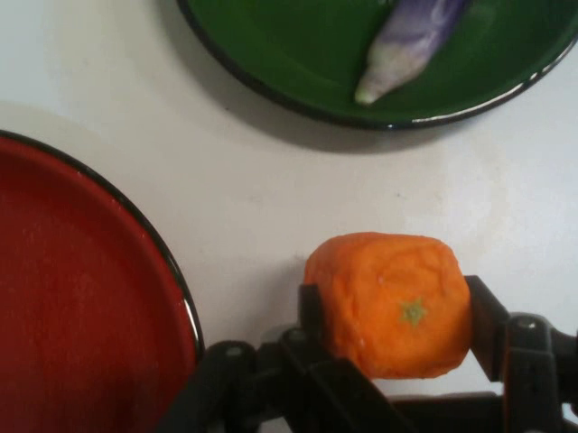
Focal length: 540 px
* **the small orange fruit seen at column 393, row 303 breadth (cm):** 4.4
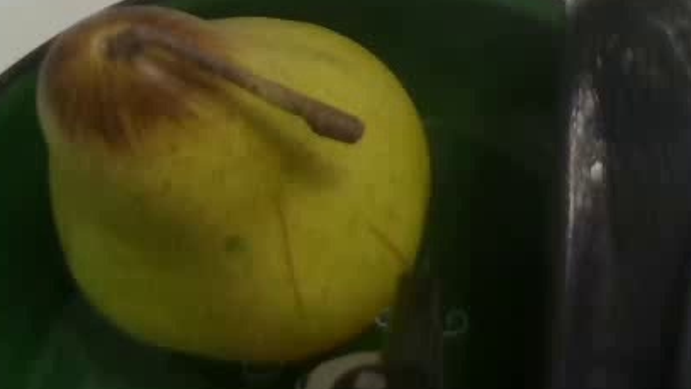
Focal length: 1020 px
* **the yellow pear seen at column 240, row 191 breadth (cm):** 7.3
